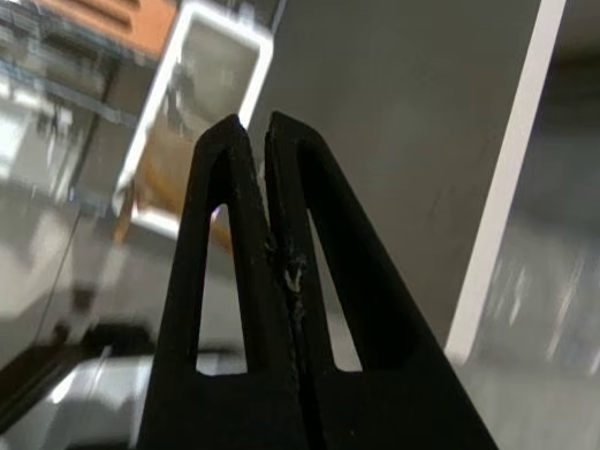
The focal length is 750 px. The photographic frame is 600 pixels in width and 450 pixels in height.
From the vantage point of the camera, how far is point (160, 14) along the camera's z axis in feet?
1.65

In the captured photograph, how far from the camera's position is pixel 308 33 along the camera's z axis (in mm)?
628

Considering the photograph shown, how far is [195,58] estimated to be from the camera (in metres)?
0.51

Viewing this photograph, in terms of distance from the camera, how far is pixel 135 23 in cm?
49.9

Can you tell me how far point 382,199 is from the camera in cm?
46.9

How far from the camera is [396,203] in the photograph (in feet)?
1.50
